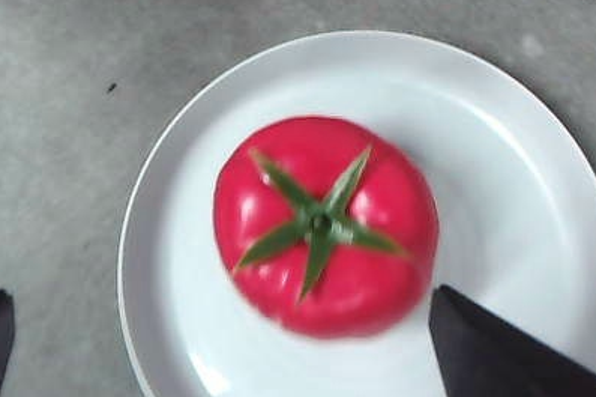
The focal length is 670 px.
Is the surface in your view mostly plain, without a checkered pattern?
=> Yes, the surface is mostly plain.
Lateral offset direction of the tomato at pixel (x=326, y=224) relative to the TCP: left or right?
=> right
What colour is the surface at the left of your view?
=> Grey
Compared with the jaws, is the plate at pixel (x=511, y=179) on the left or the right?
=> right
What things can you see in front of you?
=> A tomato, a plate and gripper fingers
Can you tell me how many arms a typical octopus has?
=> A typical octopus has eight arms.
